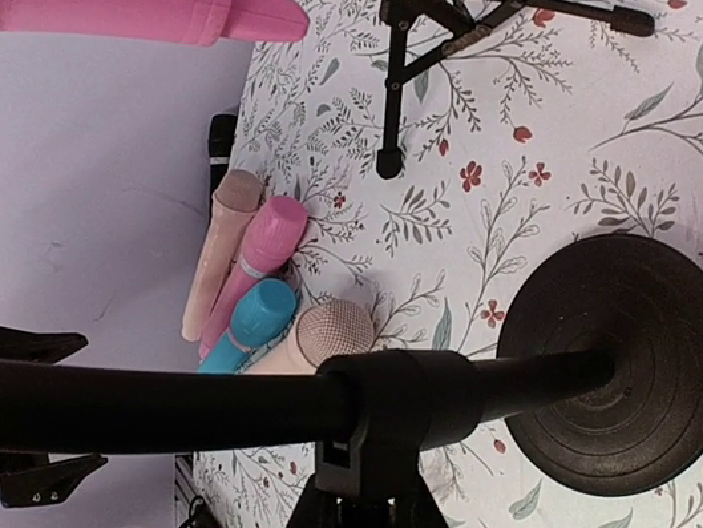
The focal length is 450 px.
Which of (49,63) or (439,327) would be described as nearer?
(439,327)

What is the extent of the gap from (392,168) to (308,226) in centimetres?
11.3

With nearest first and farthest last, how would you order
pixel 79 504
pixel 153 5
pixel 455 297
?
pixel 153 5, pixel 455 297, pixel 79 504

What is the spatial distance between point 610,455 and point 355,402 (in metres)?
0.137

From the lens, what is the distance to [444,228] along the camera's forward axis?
10.26 inches

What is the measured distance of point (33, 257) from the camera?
19.01 inches

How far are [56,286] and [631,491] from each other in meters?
0.618

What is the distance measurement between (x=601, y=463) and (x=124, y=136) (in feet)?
2.031

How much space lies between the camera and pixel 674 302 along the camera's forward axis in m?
0.141

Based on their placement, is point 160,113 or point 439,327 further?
point 160,113

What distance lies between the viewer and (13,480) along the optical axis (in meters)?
0.209

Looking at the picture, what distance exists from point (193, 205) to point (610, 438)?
587 mm

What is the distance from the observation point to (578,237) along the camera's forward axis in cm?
19.2

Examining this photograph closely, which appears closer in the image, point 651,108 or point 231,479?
point 651,108

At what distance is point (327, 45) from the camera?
0.403 m

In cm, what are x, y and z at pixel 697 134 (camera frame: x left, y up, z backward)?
(-14.6, 5.4, -14.8)

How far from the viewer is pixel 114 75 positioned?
523 millimetres

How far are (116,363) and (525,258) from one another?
55.5 cm

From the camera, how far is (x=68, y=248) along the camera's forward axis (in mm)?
512

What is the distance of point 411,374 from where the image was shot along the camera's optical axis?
85mm

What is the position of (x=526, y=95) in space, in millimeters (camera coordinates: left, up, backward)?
(-95, 92, -223)

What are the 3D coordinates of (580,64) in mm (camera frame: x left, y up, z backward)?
(-117, 102, -196)

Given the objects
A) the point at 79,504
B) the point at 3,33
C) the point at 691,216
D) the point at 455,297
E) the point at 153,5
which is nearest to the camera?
the point at 153,5
